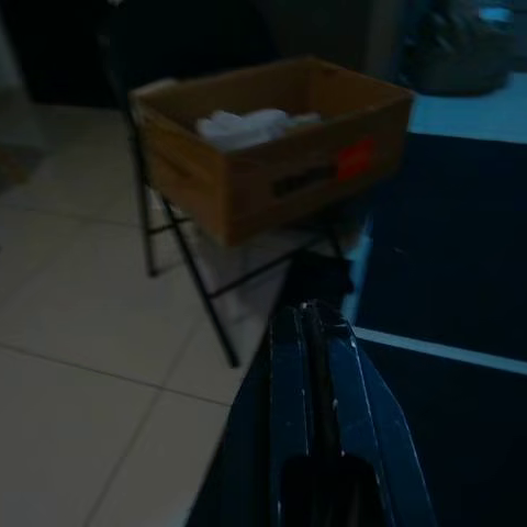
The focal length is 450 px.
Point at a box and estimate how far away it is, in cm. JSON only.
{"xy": [273, 144], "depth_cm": 67.7}
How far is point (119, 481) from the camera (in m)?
0.85
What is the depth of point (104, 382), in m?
1.01
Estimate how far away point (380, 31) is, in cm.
100.8
